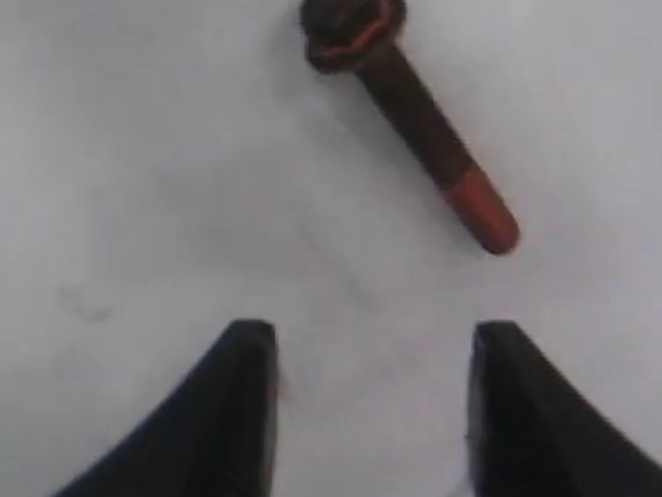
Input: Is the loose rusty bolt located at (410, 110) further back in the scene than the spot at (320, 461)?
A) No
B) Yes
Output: A
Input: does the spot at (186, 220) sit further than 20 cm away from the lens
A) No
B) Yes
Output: A
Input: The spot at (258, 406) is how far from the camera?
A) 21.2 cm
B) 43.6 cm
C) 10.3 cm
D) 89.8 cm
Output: C
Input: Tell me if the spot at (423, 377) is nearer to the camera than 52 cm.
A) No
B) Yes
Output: B
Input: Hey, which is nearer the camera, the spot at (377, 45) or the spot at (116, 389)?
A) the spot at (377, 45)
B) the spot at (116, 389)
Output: A
